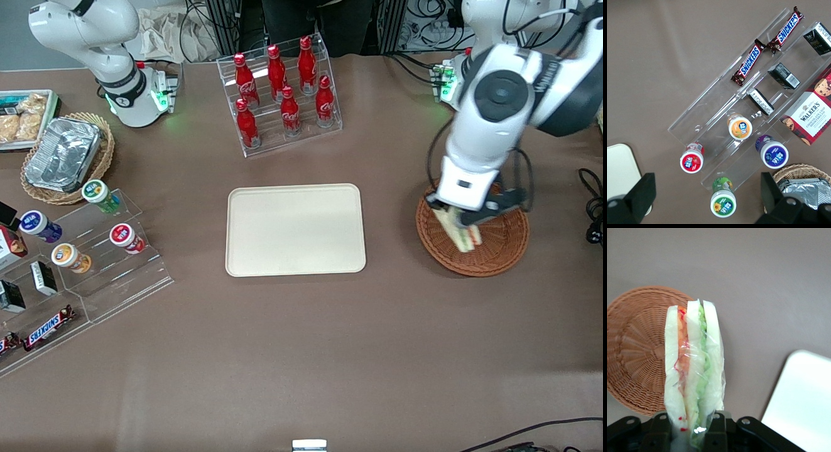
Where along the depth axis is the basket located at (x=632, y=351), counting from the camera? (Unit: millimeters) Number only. 443
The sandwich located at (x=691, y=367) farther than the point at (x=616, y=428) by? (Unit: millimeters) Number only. 27
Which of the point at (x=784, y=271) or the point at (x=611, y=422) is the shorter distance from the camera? point at (x=784, y=271)
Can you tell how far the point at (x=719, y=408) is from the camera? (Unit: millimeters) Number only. 123
